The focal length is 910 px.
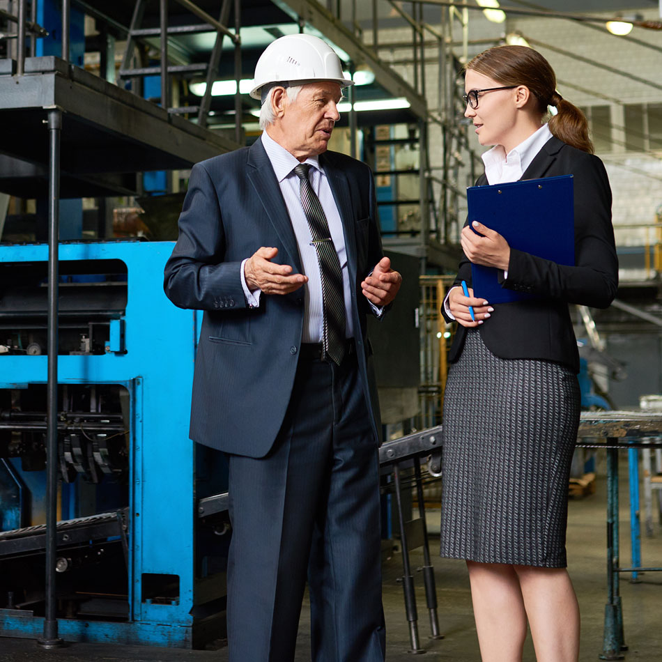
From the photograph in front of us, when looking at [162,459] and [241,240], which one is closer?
[241,240]

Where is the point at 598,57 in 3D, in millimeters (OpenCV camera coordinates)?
(5221, -5330, 17703)

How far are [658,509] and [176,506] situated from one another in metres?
5.06

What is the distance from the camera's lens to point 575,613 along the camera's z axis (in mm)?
2193

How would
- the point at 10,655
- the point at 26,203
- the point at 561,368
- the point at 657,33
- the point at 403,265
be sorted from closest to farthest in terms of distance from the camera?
1. the point at 561,368
2. the point at 10,655
3. the point at 403,265
4. the point at 26,203
5. the point at 657,33

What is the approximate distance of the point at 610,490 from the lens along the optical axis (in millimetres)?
3729

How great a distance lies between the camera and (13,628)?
3854mm

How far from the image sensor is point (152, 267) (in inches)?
147

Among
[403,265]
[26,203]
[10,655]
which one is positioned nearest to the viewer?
[10,655]

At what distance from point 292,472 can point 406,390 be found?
3.36m

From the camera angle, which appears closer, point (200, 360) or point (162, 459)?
point (200, 360)

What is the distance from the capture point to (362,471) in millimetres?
2383

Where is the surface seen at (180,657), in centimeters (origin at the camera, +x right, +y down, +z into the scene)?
(-59, 127, 353)

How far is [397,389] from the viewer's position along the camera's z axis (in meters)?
5.40

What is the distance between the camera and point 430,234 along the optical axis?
11.6 metres

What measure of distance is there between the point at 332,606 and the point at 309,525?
0.76 ft

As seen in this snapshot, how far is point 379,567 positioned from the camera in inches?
95.7

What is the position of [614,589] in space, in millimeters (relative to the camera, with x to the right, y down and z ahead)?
(1113, 1015, 3570)

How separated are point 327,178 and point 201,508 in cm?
179

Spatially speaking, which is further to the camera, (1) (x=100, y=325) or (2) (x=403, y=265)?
(2) (x=403, y=265)

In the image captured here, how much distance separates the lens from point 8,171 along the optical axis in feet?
17.0

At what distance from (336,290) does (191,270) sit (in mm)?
370

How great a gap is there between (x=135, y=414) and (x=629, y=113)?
1634 cm
